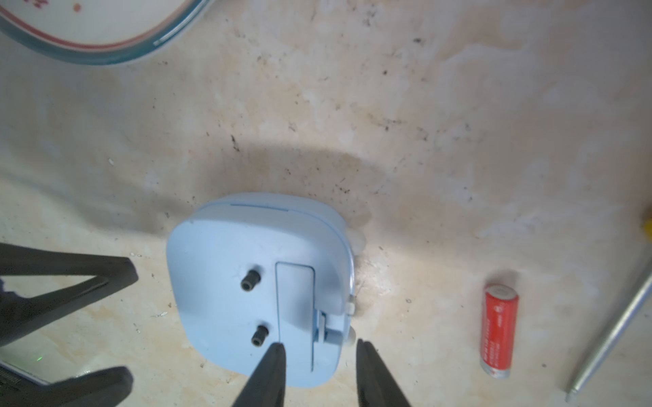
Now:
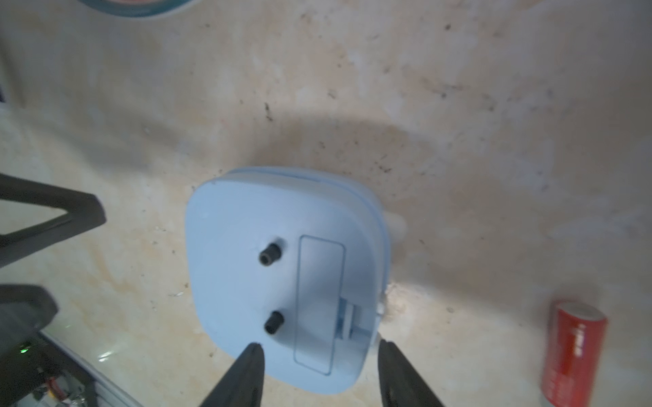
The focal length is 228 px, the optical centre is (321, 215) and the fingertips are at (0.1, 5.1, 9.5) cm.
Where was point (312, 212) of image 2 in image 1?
[284, 242]
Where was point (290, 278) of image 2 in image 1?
[270, 297]
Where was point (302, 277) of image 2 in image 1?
[280, 296]
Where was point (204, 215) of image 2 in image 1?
[185, 249]
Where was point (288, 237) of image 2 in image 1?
[265, 264]
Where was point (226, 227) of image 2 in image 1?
[207, 258]
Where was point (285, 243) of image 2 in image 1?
[263, 269]
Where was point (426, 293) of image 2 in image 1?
[388, 289]
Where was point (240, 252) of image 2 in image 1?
[222, 280]
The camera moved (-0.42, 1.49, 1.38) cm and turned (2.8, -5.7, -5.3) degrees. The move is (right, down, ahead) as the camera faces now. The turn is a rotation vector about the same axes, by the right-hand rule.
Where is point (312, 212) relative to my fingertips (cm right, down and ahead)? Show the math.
In image 1: (284, 242)
Lens distortion: small
Corrected for the turn = (284, 242) rotated by (-2.8, 5.7, 5.3) degrees = (304, 251)
Shift in y = 251 - 212 = 39 px
Pixels from centre = 251 - 215 = 36 px
Depth = (focal length * move down - pixels from centre * move ahead) / shift = (228 * 1.49 - 36 * 1.38) / 39 = (339.72 - 49.68) / 39 = 290.04 / 39 = 7.4 cm
Right of the camera = (x - centre x) * depth / focal length = (312 - 321) * 7.4 / 228 = -0.3 cm
Down from the camera = (y - centre y) * depth / focal length = (212 - 215) * 7.4 / 228 = -0.1 cm
From the fingertips = (right, down, depth) - fingertips = (-0.3, -0.1, 7.4) - (0.1, 5.1, 9.5) = (-0.4, -5.2, -2.1) cm
Is that point where the fingertips would close? no
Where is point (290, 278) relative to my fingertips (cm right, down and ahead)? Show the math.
In image 1: (270, 297)
Lens distortion: small
Corrected for the turn = (270, 297) rotated by (-2.8, 5.7, 5.3) degrees = (285, 304)
Shift in y = 304 - 278 = 26 px
Pixels from centre = 304 - 215 = 89 px
Depth = (focal length * move down - pixels from centre * move ahead) / shift = (228 * 1.49 - 89 * 1.38) / 26 = (339.72 - 122.82) / 26 = 216.9 / 26 = 8.3 cm
Right of the camera ~ -1.1 cm
Down from the camera ~ 2.1 cm
From the fingertips = (right, down, depth) - fingertips = (-1.1, 2.1, 8.3) - (0.1, 5.1, 9.5) = (-1.2, -3.0, -1.2) cm
Is that point where the fingertips would close? no
